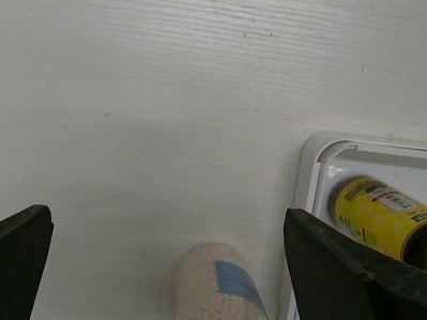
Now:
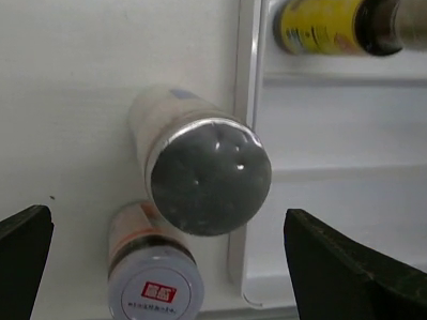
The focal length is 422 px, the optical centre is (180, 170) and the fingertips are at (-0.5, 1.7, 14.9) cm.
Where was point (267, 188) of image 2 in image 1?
out of view
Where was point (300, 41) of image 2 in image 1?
[351, 232]
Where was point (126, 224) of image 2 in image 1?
out of view
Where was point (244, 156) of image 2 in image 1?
out of view
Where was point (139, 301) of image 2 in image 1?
out of view
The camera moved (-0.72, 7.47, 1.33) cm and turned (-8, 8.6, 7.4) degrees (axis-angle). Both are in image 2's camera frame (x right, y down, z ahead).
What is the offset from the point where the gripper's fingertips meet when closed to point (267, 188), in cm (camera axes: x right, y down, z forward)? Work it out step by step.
Match in image 1: out of view, so can't triangulate
Estimated depth ~ 19.6 cm
Right of the camera = (x - centre x) * depth / focal length = (267 - 180) * 19.6 / 422 = 4.0 cm
Down from the camera = (y - centre y) * depth / focal length = (188 - 170) * 19.6 / 422 = 0.8 cm
Offset = (right, down, depth) - fingertips = (4.0, 0.8, 19.6) - (-0.5, 1.7, 14.9) = (4.5, -0.9, 4.7) cm
Between the fingers? no
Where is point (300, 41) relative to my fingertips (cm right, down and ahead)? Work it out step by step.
Match in image 1: (351, 232)
Lens distortion: small
Without the rotation = (351, 232) rotated by (8, -8.6, -7.4) degrees = (283, 154)
Disparity in y = 154 - 41 = 113 px
Pixels from centre = 154 - 170 = -16 px
Depth = (focal length * move down - pixels from centre * move ahead) / disparity = (422 * 7.47 - (-16) * 1.33) / 113 = (3152.34 - (-21.28)) / 113 = 3173.62 / 113 = 28.1 cm
Right of the camera = (x - centre x) * depth / focal length = (300 - 180) * 28.1 / 422 = 8.0 cm
Down from the camera = (y - centre y) * depth / focal length = (41 - 170) * 28.1 / 422 = -8.6 cm
Offset = (right, down, depth) - fingertips = (8.0, -8.6, 28.1) - (-0.5, 1.7, 14.9) = (8.5, -10.3, 13.2) cm
Between the fingers? no
